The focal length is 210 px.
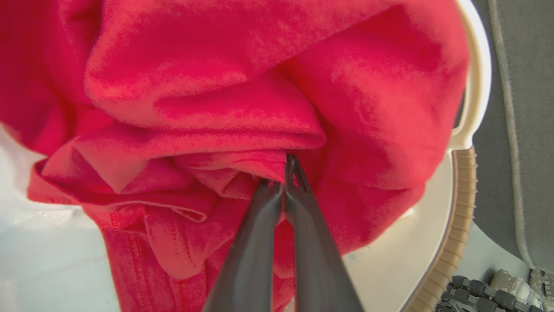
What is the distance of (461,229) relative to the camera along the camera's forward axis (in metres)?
0.12

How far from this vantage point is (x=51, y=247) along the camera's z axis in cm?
12.1

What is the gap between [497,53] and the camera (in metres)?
0.22

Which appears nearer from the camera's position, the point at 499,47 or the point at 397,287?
the point at 397,287

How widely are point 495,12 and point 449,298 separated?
0.41 metres

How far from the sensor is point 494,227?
29.1 cm

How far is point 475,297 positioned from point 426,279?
29.8 centimetres

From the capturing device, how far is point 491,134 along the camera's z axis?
0.831ft

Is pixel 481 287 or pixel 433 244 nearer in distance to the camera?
pixel 433 244

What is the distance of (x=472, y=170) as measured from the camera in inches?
4.83

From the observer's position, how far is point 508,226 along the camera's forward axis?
0.893 feet

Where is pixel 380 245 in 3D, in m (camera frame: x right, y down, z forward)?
(0.072, 0.068, 0.147)

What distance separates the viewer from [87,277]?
0.12 meters

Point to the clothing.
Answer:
(216,87)

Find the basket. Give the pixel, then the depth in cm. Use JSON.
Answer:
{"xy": [462, 208], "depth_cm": 12.5}

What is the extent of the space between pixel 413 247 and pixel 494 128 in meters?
0.23

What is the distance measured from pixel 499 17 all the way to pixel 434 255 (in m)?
0.27

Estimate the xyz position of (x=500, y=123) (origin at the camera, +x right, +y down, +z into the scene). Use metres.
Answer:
(0.268, -0.031, 0.241)

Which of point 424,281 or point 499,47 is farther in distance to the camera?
point 499,47
